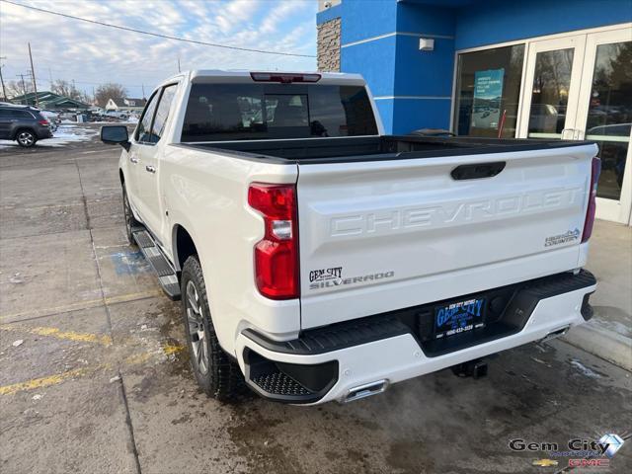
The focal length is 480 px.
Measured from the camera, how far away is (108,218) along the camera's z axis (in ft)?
27.8

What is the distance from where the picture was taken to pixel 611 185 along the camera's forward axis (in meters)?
7.18

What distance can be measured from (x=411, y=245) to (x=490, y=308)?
756 mm

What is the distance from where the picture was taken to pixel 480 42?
359 inches

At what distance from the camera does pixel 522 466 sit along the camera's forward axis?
2.60 metres

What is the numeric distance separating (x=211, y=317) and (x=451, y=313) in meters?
1.31

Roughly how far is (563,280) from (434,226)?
1.11 m

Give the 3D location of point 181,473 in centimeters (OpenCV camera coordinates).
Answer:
(-70, 124, 253)

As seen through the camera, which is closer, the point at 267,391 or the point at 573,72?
the point at 267,391

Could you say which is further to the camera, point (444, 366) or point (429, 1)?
point (429, 1)

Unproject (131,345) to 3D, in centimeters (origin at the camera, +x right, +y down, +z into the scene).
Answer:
(-149, 87, 392)

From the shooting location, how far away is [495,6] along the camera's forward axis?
8.63 metres

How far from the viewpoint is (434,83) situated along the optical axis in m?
9.88

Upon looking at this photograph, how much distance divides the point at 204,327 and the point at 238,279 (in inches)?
29.3

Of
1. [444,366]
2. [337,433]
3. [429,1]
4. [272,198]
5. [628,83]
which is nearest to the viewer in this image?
[272,198]

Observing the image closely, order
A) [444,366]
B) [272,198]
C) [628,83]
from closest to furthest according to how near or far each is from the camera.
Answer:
[272,198] < [444,366] < [628,83]

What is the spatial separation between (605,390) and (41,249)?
670 centimetres

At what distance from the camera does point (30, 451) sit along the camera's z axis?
106 inches

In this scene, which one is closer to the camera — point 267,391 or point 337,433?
point 267,391

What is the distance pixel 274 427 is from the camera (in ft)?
9.55

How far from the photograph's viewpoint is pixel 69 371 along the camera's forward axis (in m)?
3.54

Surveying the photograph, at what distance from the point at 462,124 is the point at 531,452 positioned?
8.47 m

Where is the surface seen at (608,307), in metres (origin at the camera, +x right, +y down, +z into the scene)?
(2.57, 0.62, 4.25)
